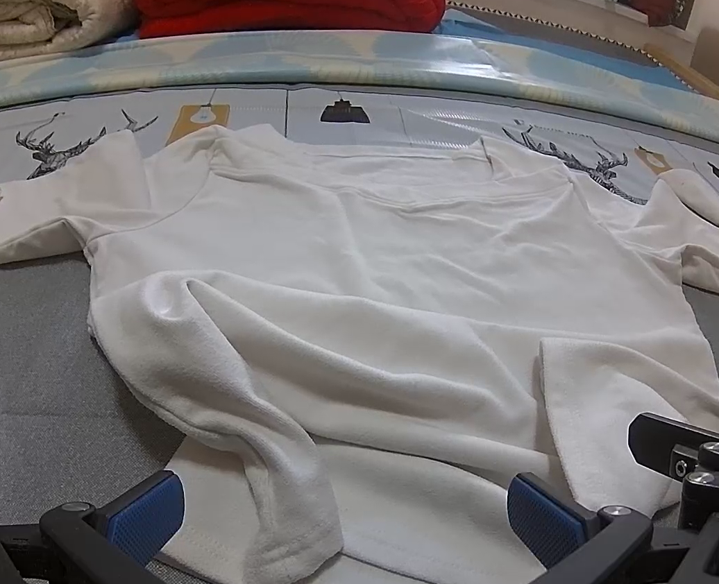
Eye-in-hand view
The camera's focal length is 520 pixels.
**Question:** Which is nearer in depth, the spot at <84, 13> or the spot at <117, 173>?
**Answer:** The spot at <117, 173>

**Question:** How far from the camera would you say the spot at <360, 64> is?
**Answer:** 72.1 centimeters

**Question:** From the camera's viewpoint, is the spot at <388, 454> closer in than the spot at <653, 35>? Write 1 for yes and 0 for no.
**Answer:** 1

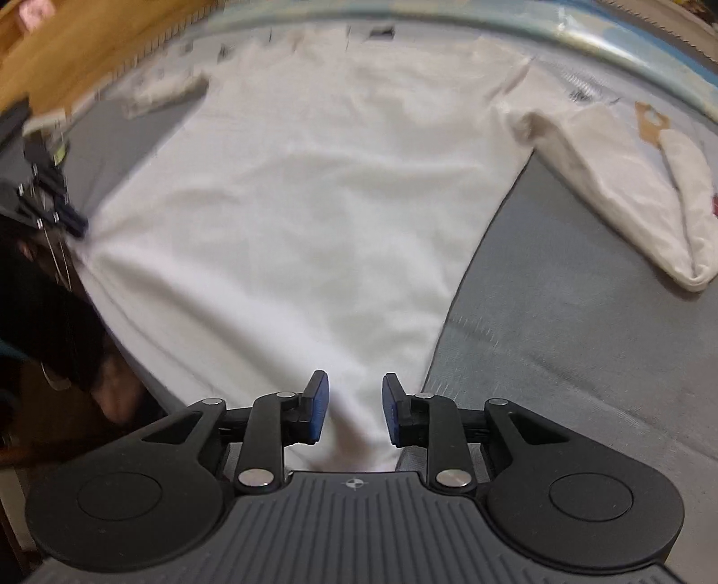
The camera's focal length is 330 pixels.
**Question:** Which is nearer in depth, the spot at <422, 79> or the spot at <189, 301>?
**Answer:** The spot at <189, 301>

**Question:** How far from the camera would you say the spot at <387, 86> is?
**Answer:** 35.1 centimeters

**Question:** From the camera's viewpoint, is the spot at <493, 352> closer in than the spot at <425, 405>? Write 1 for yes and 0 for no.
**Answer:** 0

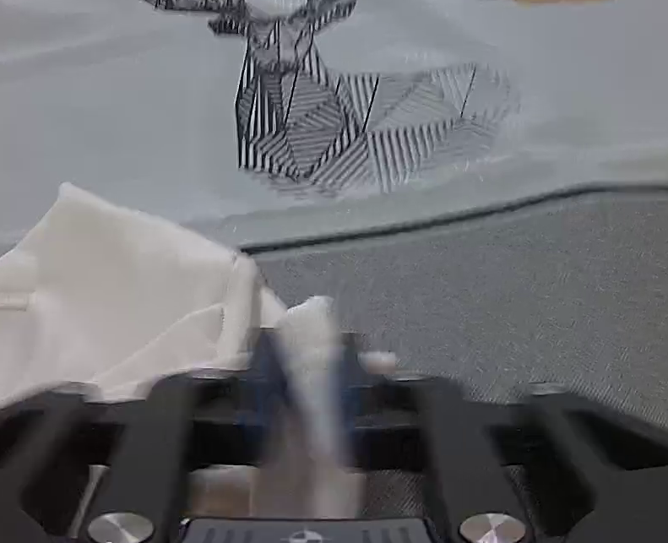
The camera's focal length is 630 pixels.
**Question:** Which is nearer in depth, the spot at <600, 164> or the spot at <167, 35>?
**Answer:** The spot at <600, 164>

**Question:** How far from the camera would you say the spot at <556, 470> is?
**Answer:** 7.5 centimeters

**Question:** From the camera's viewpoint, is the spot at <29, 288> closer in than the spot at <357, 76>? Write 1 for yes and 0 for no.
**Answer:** 1

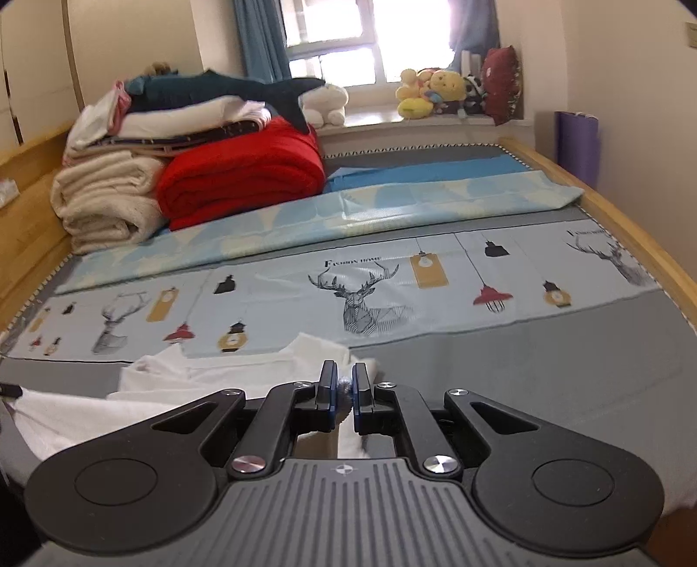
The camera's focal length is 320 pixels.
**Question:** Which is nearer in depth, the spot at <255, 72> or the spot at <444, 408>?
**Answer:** The spot at <444, 408>

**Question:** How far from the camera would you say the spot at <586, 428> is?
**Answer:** 31.2 centimeters

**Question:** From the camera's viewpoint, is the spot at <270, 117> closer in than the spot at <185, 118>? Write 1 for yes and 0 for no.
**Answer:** 0

